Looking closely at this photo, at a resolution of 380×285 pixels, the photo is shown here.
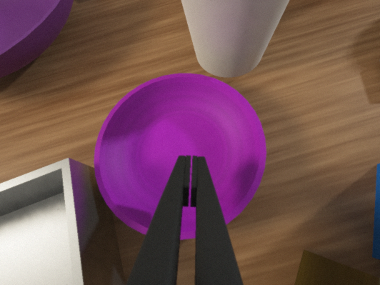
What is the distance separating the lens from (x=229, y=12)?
9.0 centimetres

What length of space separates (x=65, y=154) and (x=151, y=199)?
0.236 ft

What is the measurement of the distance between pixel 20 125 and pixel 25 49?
56 mm

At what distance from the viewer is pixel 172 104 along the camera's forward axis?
13.3 centimetres

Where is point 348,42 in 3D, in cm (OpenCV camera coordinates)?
(11.5, -7.3, 14.3)

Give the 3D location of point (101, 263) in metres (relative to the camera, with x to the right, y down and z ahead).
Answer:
(-0.041, 0.055, 0.094)

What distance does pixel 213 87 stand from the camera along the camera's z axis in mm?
122

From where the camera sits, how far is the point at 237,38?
106mm

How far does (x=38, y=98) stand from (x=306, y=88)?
0.201 metres

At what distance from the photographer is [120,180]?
0.115 meters

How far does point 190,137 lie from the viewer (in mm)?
127

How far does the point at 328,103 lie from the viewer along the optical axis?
0.424 ft

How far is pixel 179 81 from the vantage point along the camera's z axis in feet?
0.414

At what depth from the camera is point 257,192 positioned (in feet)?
0.381

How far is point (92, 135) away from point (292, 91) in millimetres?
141

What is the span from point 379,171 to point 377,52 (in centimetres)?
8.7

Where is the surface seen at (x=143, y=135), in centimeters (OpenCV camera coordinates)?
(-3.0, -0.5, 13.1)
